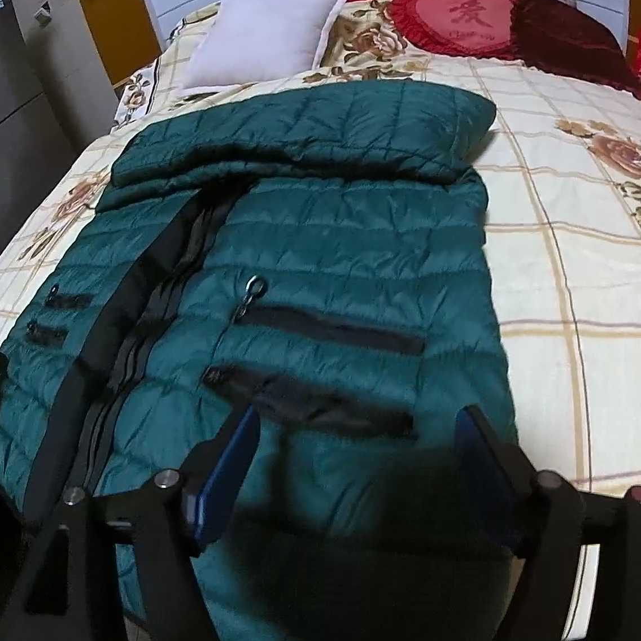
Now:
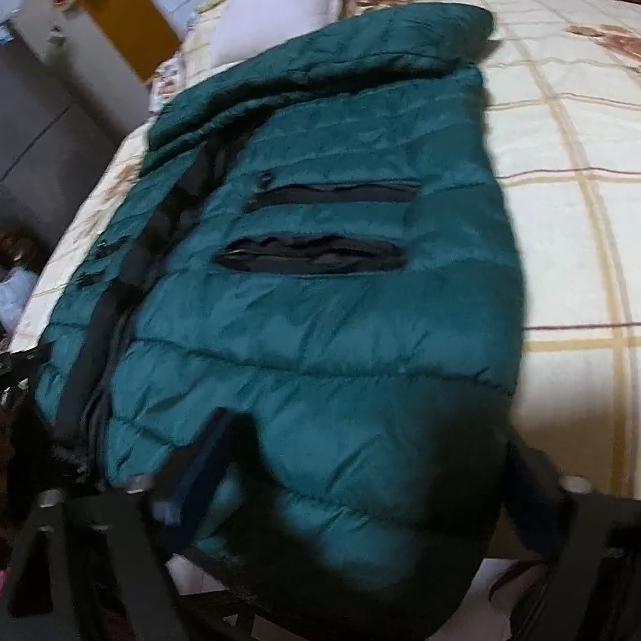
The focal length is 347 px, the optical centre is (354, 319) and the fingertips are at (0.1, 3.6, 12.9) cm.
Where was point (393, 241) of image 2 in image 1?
[407, 408]
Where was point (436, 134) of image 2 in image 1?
[447, 278]
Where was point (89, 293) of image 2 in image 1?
[47, 361]
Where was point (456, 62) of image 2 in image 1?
[463, 172]
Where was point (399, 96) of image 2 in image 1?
[403, 206]
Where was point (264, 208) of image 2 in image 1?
[258, 327]
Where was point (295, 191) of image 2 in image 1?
[292, 317]
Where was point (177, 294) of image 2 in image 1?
[166, 417]
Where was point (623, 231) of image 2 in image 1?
[599, 392]
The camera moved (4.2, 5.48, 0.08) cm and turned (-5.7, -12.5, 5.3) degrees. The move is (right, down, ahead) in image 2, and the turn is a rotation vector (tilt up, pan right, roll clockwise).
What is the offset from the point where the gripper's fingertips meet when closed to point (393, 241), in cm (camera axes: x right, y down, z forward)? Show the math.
In image 1: (407, 408)
Lens distortion: small
With the camera's turn undone = (407, 408) rotated by (5.7, 12.5, -5.3) degrees = (493, 367)
Disparity in y = 367 - 241 = 126 px
Pixels from centre = 367 - 319 = 48 px
Depth = (focal length * move down - pixels from centre * move ahead) / disparity = (347 * 5.48 - 48 * 0.08) / 126 = (1901.56 - 3.84) / 126 = 1897.72 / 126 = 15.1 cm
Right of the camera = (x - centre x) * depth / focal length = (393 - 354) * 15.1 / 347 = 1.7 cm
Down from the camera = (y - centre y) * depth / focal length = (241 - 319) * 15.1 / 347 = -3.4 cm
Offset = (right, down, depth) - fingertips = (1.7, -3.4, 15.1) - (0.1, 3.6, 12.9) = (1.6, -7.0, 2.2) cm
Between the fingers? no
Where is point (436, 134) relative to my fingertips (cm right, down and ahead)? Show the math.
In image 1: (447, 278)
Lens distortion: too large to triangulate
Depth ~ 16.9 cm
Right of the camera ~ 4.6 cm
Down from the camera ~ -10.3 cm
Offset = (right, down, depth) - fingertips = (4.6, -10.3, 16.9) - (0.1, 3.6, 12.9) = (4.5, -13.9, 4.0) cm
Between the fingers? no
